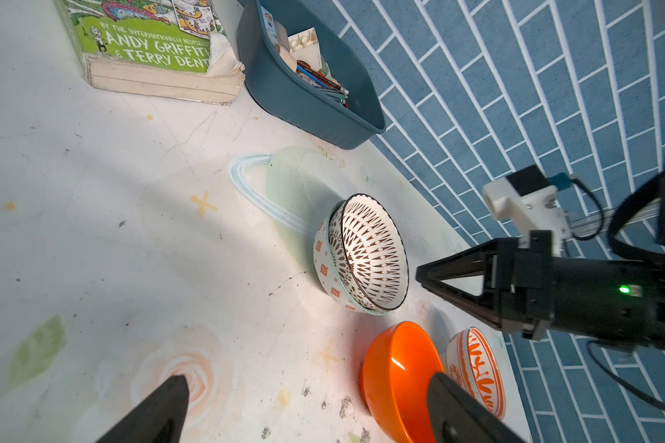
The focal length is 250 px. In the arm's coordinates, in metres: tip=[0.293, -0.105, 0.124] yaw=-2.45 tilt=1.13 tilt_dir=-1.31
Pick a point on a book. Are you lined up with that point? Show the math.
Book: pixel (150, 47)
Spot straight below the gripper: (194, 380)
Gap right in the picture ≈ -0.094 m
Gap up in the picture ≈ 0.223 m
Picture right, in the arm's axes = (cos(yaw), sin(yaw)) = (cos(-2.45), sin(-2.45)) = (-0.770, -0.638)
Picture up, in the arm's axes = (-sin(yaw), cos(yaw)) = (0.638, -0.770)
Move = gap right × picture right + gap up × picture up = -0.094 × (-0.770, -0.638) + 0.223 × (0.638, -0.770) = (0.215, -0.112) m
Goal = tip + move = (0.293, -0.105) + (0.215, -0.112) = (0.508, -0.217) m
Length of the move = √(0.215² + (-0.112)²) = 0.242 m
Lined up (within 0.02 m)? 0.242 ≥ 0.02, so no
